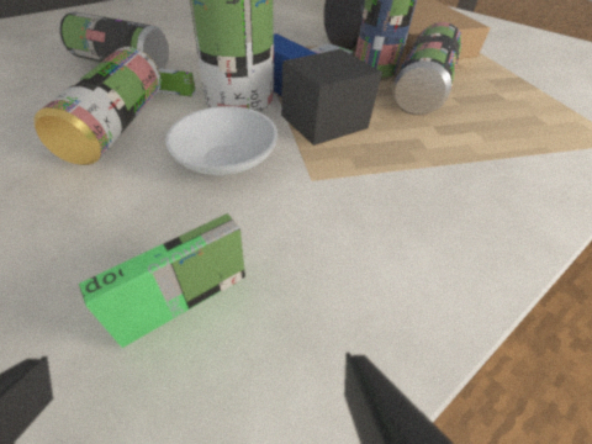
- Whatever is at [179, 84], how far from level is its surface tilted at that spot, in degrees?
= 90
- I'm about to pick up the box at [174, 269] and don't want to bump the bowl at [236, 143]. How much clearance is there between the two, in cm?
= 6.7
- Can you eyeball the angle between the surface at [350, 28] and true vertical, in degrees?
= 0
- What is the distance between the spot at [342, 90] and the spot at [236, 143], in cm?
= 10.2
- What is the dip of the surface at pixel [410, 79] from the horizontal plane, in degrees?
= 89
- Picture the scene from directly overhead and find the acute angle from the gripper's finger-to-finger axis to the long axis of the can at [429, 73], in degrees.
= 63
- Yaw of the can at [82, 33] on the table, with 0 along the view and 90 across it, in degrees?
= 71
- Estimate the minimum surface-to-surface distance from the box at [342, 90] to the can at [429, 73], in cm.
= 4.1
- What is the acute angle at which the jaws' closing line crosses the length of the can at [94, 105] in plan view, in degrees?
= 79
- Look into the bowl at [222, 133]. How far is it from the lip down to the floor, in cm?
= 2.3
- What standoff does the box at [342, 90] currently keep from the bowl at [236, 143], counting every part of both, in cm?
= 3.3
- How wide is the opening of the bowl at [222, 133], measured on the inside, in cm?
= 8.6
